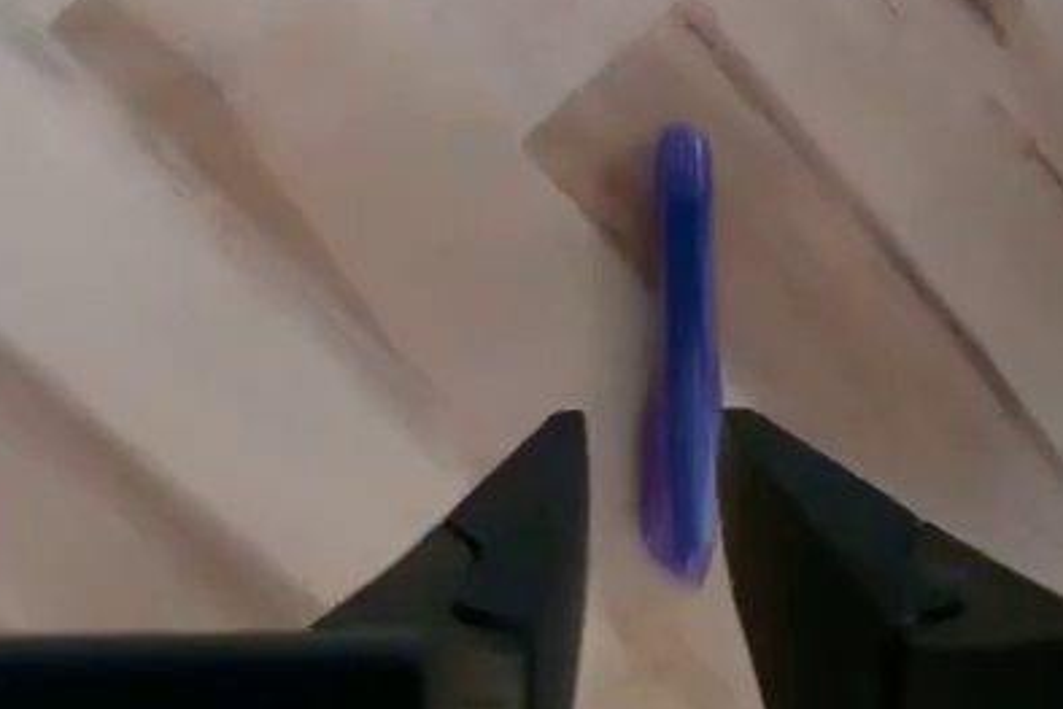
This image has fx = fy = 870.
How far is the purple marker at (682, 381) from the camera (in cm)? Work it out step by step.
Actual size ≈ 8.8 cm
Edge pixels: (674, 574), (693, 130)
Size in pixels = √((693 − 674)² + (574 − 130)²) = 444 px
Depth = focal length × actual size / size in pixels = 870 × 8.8 / 444 = 17.2 cm
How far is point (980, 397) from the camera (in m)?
0.183
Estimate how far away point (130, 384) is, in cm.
15.4
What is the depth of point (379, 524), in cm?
16.9
